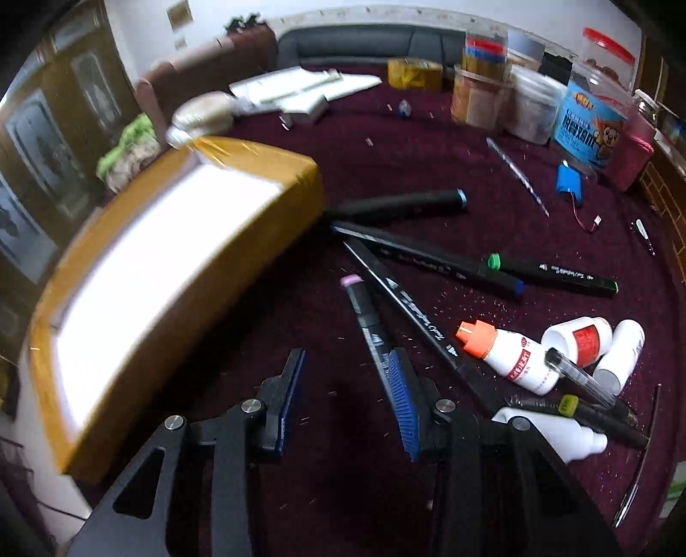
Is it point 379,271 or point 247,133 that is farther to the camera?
point 247,133

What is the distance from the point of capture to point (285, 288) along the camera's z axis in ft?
0.51

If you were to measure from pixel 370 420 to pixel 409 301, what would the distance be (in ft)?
0.21

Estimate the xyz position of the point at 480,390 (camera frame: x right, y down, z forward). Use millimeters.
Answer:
(64, 47, 106)

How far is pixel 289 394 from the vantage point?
0.08 meters

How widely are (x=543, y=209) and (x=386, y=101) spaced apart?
9.53 inches

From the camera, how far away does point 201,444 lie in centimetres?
6.1

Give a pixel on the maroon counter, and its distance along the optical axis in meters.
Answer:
(386,142), 0.227 meters

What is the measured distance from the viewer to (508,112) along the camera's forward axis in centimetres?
21.4

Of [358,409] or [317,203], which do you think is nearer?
[358,409]

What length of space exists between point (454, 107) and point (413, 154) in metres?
0.13

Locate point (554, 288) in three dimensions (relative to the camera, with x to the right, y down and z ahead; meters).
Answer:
(0.142, -0.001, 0.137)

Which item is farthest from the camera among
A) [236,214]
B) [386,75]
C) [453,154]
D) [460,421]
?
[386,75]

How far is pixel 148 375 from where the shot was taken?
0.10 meters

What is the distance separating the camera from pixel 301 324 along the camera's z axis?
0.14 m

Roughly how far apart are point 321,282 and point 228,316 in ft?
0.20

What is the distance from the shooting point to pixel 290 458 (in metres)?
0.11

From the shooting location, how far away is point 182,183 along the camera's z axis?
0.741 ft
